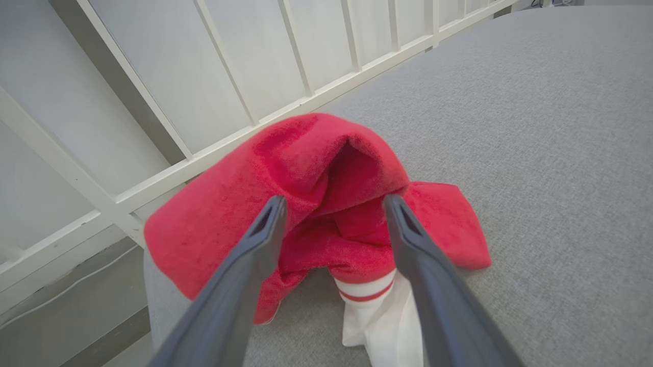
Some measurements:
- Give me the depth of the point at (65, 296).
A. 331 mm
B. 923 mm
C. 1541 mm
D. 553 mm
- D.
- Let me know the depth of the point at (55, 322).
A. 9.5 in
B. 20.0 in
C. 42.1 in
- B.
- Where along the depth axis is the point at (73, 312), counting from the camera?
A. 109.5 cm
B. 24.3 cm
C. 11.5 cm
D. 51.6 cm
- D.
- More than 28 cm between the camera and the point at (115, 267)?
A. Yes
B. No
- A.
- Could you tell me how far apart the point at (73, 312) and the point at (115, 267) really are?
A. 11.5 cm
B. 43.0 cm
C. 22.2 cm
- A.
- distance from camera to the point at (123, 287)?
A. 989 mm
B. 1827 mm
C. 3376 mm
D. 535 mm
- D.
